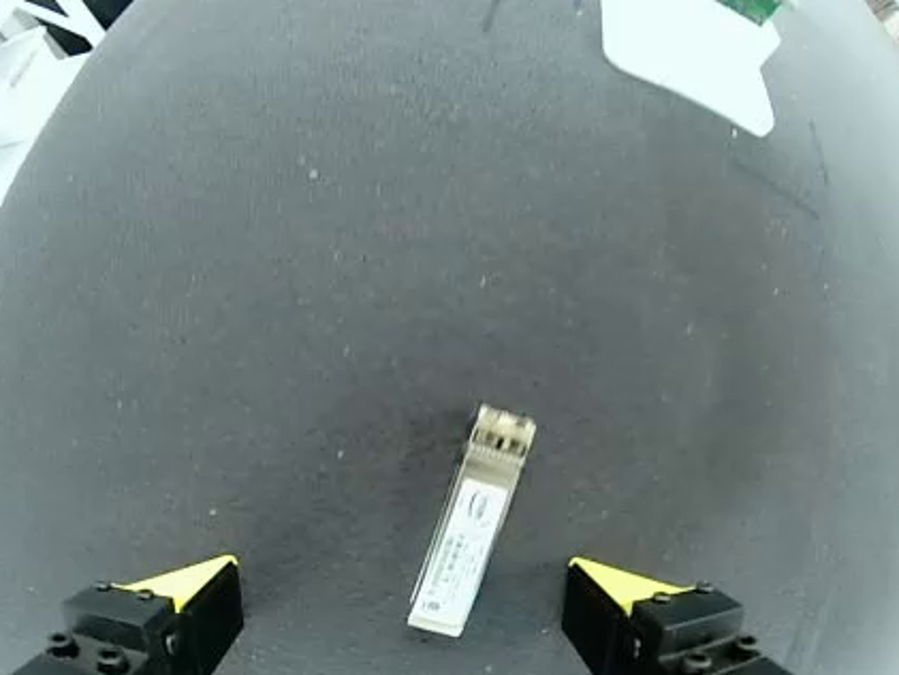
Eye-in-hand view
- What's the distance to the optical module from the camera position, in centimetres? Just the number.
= 10.1
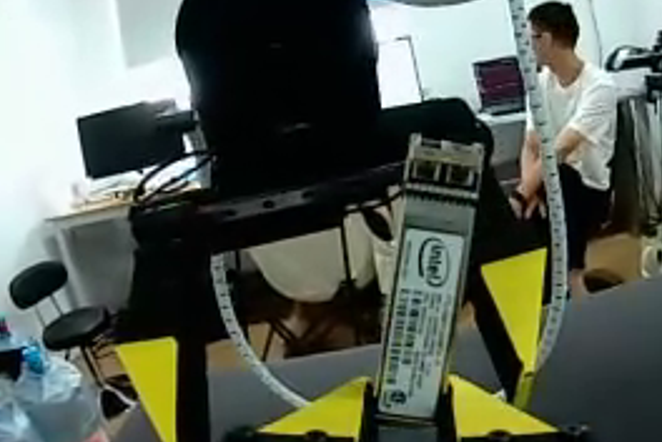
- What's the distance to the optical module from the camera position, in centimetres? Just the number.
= 10.0
